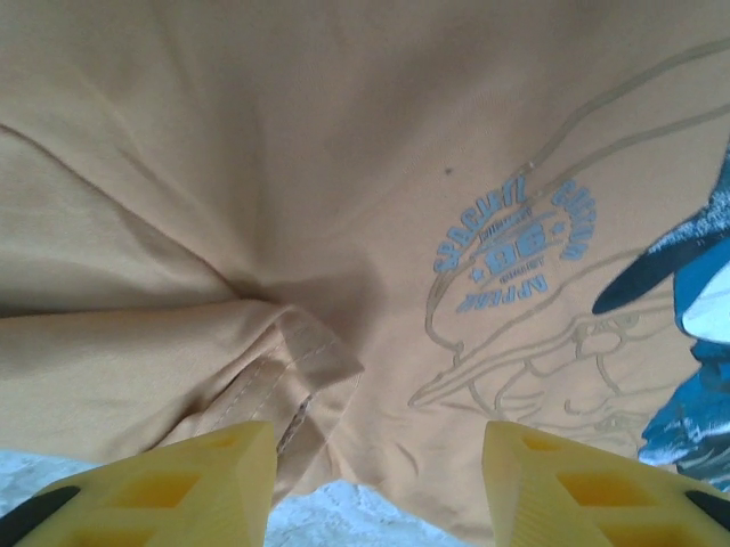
1. From where this photo was taken, how far away is the surface at (546, 63)? A rough figure will do.
About 9 centimeters
2. dist the surface at (359, 429) to the surface at (488, 147)? A rough figure will do.
About 12 centimeters
3. Report the depth value at the surface at (526, 254). A rough figure will do.
About 13 centimeters
4. Which one is farther, camera-wise: the surface at (488, 147) or the surface at (435, 426)?
The surface at (435, 426)
5. Report the depth value at the surface at (220, 88). A rough figure will do.
About 8 centimeters
